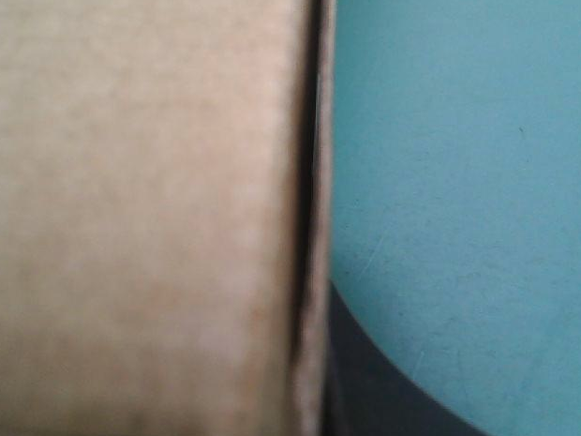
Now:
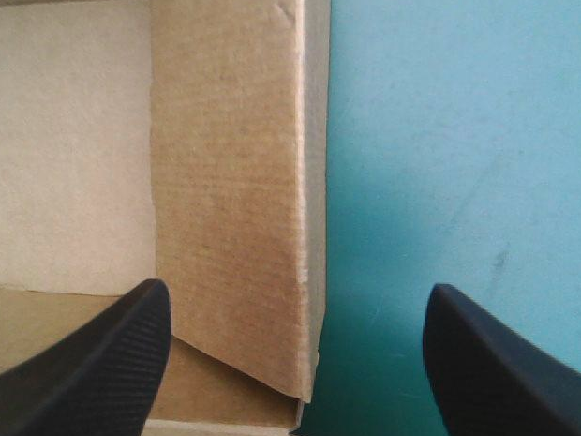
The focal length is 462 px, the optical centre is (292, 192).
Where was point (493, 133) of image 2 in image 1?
[554, 247]
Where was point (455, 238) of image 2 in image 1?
[529, 382]
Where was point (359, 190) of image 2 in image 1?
[394, 315]
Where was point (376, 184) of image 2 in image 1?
[415, 307]
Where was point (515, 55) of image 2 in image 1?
[563, 164]
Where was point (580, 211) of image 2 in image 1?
out of view
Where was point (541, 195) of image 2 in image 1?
out of view
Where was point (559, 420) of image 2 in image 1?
on the gripper
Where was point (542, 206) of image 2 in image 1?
out of view
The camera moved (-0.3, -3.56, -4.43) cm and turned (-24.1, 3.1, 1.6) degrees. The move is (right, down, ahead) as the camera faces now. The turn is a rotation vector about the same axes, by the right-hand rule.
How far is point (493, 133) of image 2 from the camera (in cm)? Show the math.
In image 1: (554, 247)
Lens distortion: small
With the camera's turn undone = (554, 247) rotated by (24.1, -3.1, -1.6) degrees = (531, 42)
Disparity in y = 42 − 133 = -91 px
Pixels from centre = 42 − 192 = -150 px
Depth = (focal length × move down − pixels from centre × move ahead) ÷ disparity = (462 × (-3.56) − (-150) × (-4.43)) ÷ (-91) = (-1644.72 − 664.5) ÷ (-91) = -2309.22 ÷ (-91) = 25.4 cm
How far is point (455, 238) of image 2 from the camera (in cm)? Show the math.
In image 1: (529, 382)
Lens distortion: small
With the camera's turn undone = (529, 382) rotated by (24.1, -3.1, -1.6) degrees = (485, 170)
Disparity in y = 170 − 238 = -68 px
Pixels from centre = 170 − 192 = -22 px
Depth = (focal length × move down − pixels from centre × move ahead) ÷ disparity = (462 × (-3.56) − (-22) × (-4.43)) ÷ (-68) = (-1644.72 − 97.46) ÷ (-68) = -1742.18 ÷ (-68) = 25.6 cm
